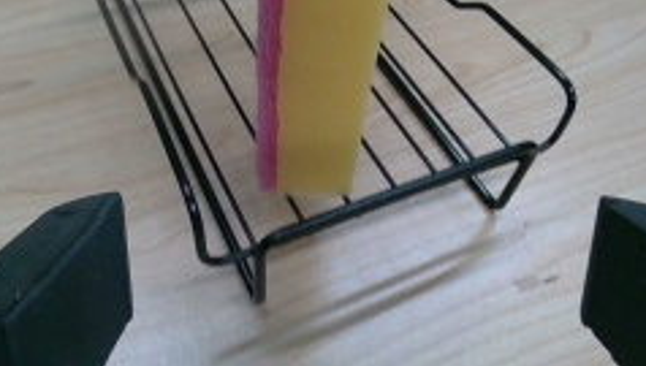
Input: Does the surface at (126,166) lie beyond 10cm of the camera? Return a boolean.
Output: true
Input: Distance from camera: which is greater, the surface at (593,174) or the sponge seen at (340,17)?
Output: the surface at (593,174)
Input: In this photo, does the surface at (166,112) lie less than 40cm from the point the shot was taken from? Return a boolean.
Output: true
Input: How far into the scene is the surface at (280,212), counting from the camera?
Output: around 23.5cm
